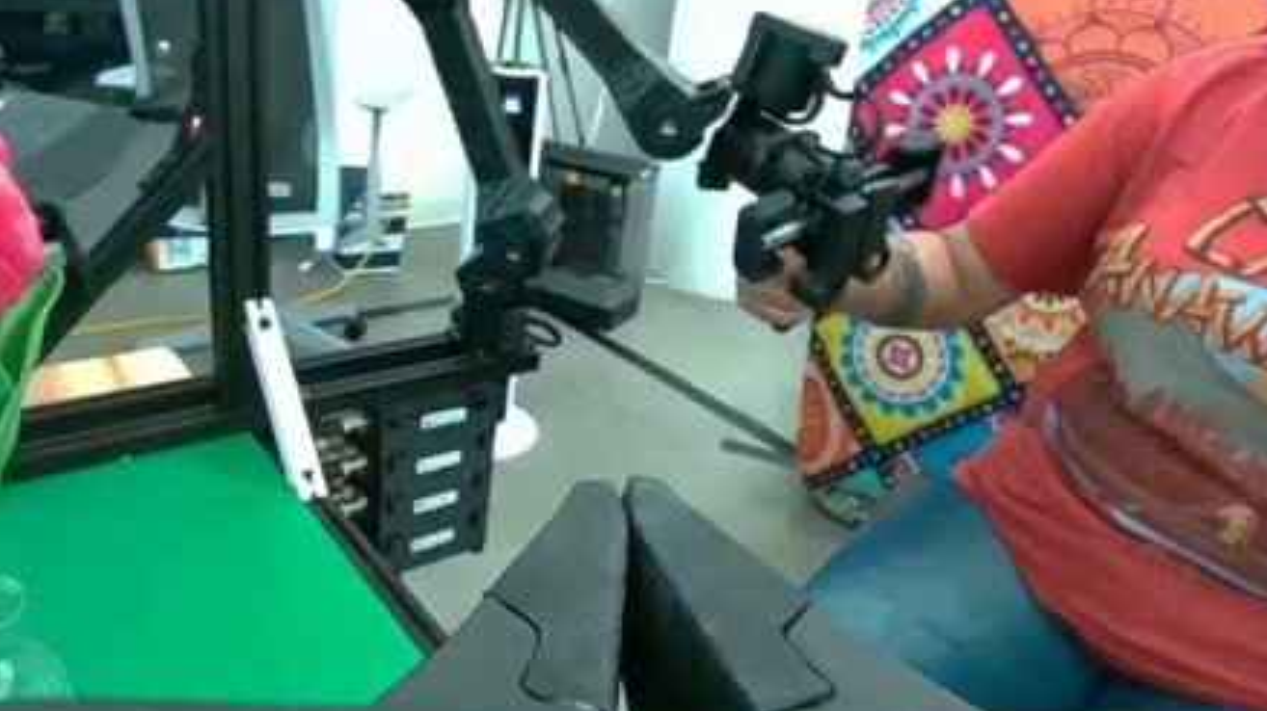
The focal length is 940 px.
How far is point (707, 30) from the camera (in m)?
3.038
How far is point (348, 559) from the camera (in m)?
0.605
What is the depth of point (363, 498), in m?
0.831
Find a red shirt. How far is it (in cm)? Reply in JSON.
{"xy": [1216, 533], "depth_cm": 67.6}
